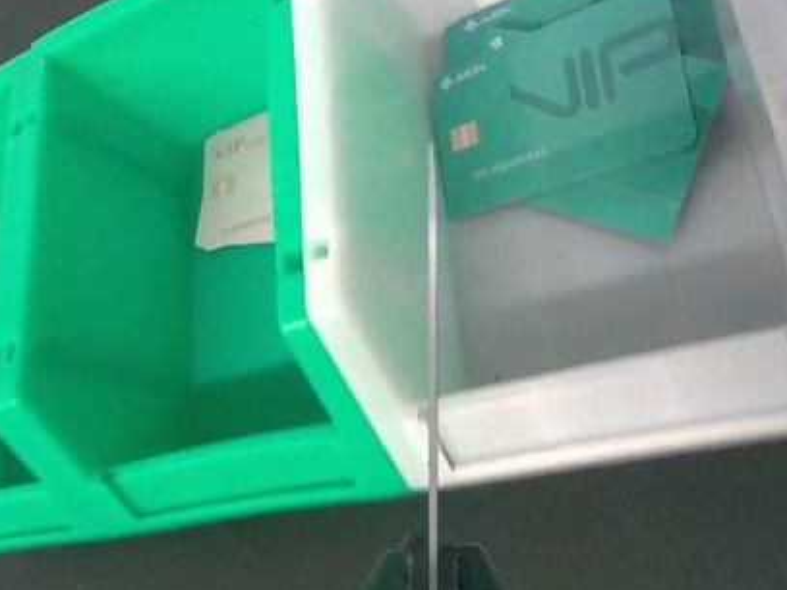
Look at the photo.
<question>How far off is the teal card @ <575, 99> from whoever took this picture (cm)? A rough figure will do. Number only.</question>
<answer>24</answer>
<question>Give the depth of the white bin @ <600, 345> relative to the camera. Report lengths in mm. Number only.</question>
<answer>229</answer>
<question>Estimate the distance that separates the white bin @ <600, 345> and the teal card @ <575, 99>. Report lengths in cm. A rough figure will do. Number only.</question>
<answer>8</answer>
